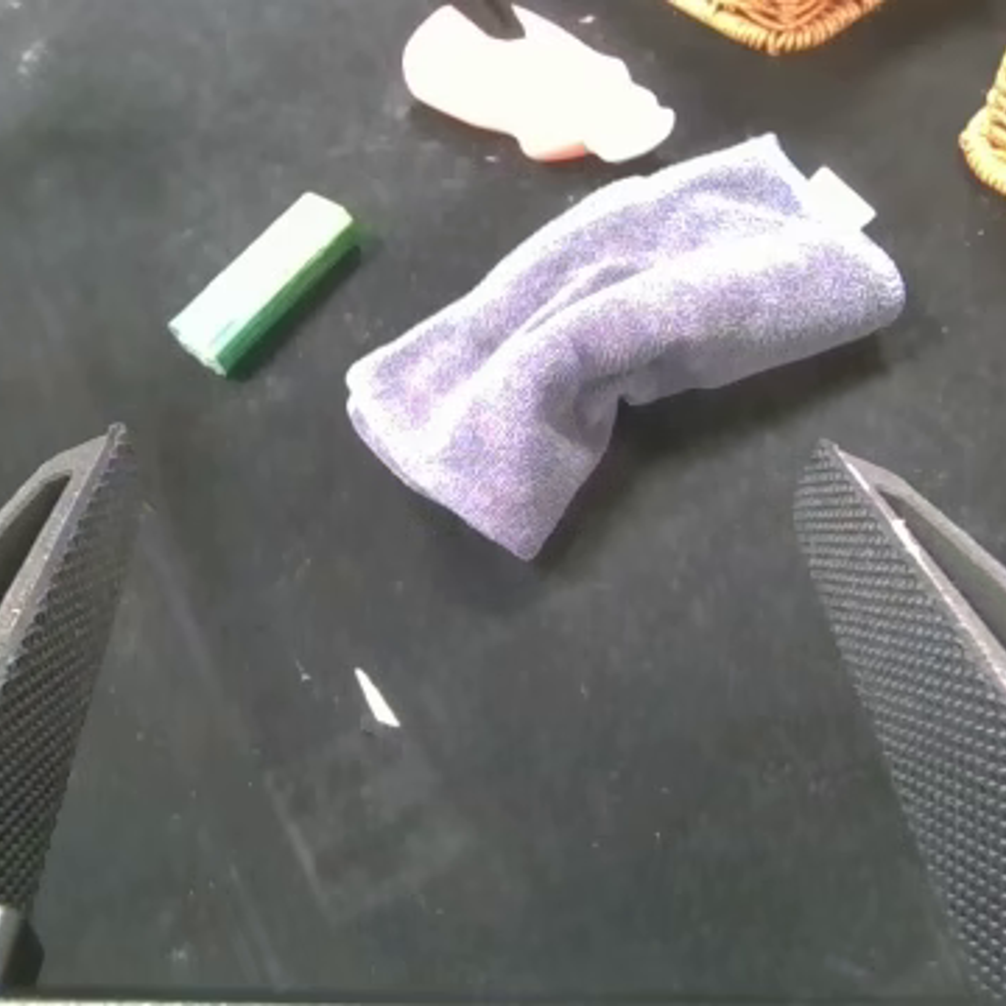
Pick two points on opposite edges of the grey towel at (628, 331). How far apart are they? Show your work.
True size ≈ 15.9 cm
Opposite edges: (402, 479), (814, 210)
Apparent size = √((814 - 402)² + (479 - 210)²) = 492 px
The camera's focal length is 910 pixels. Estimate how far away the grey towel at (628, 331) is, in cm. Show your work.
Distance = focal length × true size / apparent size = 910 × 15.9 / 492 = 29.4 cm
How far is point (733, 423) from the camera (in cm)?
29.5
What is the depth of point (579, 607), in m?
0.280
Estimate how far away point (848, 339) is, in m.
0.289
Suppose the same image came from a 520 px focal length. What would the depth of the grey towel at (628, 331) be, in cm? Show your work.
Distance = focal length × true size / apparent size = 520 × 15.9 / 492 = 16.8 cm
